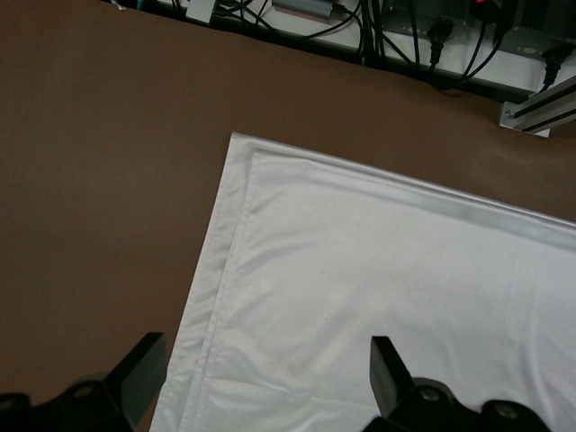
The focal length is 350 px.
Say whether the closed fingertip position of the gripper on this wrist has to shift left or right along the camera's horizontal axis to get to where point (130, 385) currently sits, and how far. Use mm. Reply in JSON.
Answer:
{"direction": "left", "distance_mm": 45}

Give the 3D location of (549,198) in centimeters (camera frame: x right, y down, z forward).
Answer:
(41.1, -3.4, 55.0)

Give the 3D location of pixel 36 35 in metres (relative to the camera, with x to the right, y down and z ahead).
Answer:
(-0.395, -0.287, 0.539)

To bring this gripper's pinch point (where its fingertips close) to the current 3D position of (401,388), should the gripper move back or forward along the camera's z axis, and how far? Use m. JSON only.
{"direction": "back", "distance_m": 0.051}

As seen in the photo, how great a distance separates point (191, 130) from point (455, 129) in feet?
1.37

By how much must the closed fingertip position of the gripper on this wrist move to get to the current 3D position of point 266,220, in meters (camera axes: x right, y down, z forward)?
(-0.026, -0.062, 0.372)

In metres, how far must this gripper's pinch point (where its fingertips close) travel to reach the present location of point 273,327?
0.38

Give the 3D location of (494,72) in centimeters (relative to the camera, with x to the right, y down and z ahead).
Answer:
(32.6, -23.6, 55.3)

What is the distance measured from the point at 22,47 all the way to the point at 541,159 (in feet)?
2.73

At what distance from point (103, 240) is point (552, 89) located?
672 millimetres

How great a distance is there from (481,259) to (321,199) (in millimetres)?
268

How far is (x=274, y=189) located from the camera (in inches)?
21.16

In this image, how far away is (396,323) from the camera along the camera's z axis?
538 millimetres

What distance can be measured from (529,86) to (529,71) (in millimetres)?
25

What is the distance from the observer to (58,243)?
0.53m

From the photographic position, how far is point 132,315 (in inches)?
20.84

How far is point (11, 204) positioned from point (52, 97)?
177 mm

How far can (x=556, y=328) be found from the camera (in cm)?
54.4

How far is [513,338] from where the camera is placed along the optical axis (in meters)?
0.54

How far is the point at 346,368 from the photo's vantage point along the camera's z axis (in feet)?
1.75

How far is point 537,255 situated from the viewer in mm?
546

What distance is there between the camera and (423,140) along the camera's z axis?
549mm
